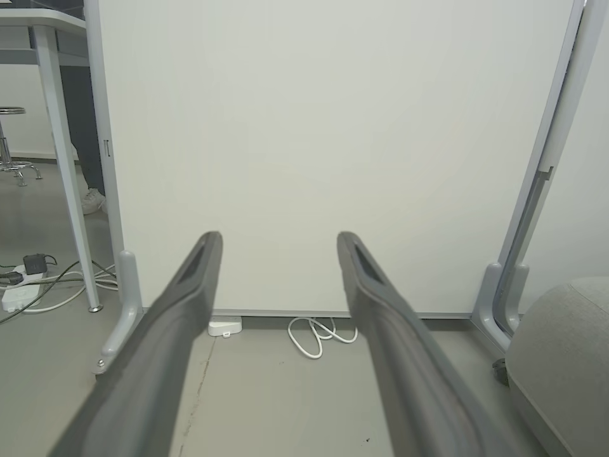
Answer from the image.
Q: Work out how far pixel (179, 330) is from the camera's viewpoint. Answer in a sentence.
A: In this image, the depth of pixel (179, 330) is roughly 7.4 centimetres.
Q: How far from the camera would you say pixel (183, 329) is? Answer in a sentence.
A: The distance from the camera to pixel (183, 329) comes out to 7.6 centimetres.
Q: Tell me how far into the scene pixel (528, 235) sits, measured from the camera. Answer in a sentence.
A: The depth of pixel (528, 235) is 83.3 centimetres.
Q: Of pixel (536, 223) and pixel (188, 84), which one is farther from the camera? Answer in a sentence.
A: Ranking pixel (188, 84) and pixel (536, 223) by depth, the farther comes out as pixel (536, 223).
